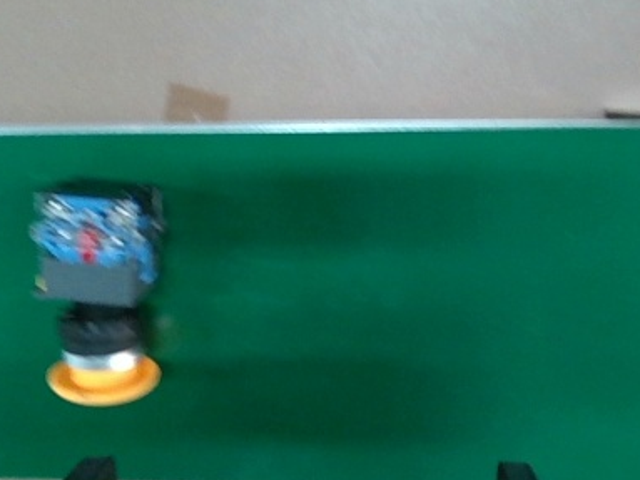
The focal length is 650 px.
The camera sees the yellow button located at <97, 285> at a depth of 239 millimetres.
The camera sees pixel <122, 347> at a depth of 246 millimetres.
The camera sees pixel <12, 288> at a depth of 262 millimetres.
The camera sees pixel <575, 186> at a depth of 230 millimetres.
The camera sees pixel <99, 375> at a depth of 248 millimetres.
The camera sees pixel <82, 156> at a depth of 245 millimetres.
